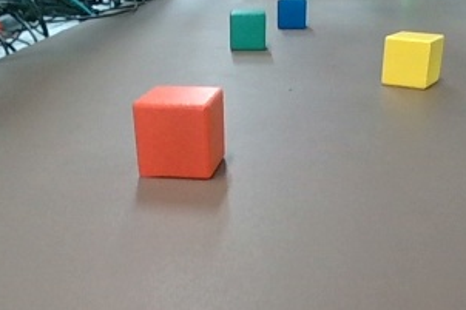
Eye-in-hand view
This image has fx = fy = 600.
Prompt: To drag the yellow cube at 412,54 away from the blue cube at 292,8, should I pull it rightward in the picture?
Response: Yes.

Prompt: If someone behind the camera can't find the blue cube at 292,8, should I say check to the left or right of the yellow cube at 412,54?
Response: Left.

